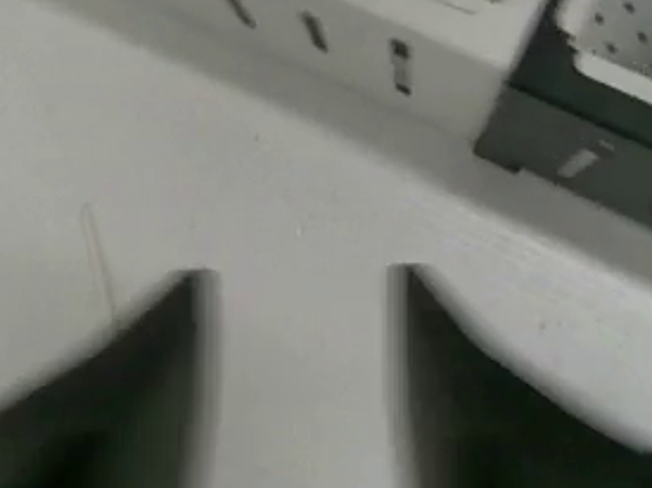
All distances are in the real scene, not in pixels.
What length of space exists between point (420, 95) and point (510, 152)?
0.039 meters

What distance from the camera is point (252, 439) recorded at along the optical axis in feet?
1.222

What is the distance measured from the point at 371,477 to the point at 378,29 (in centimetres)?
18.4

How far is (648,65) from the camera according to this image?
34.4cm

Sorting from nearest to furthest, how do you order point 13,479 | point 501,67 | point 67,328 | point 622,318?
point 13,479 → point 67,328 → point 501,67 → point 622,318

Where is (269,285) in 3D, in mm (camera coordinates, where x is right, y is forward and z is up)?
(-22, 374, -16)

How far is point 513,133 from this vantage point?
29.7 cm

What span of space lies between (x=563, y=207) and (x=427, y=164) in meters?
0.055

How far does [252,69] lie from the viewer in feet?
1.240

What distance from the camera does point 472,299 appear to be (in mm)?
365

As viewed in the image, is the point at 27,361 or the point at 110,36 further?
the point at 110,36

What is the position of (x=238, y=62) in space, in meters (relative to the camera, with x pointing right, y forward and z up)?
(-0.036, 0.379, 0.074)

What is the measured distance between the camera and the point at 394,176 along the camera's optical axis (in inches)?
14.61

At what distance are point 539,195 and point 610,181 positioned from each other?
0.224 ft

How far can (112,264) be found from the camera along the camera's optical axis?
0.380m

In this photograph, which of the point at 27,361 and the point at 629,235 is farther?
the point at 629,235

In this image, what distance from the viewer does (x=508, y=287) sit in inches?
14.38

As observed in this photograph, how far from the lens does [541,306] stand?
14.32 inches

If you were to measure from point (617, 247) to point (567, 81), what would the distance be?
14.0 centimetres

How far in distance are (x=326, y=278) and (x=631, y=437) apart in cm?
29.3

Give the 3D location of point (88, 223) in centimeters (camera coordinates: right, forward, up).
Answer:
(-9.6, 38.2, 0.9)

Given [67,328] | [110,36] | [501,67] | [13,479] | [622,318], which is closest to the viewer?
[13,479]

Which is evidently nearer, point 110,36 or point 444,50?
point 444,50
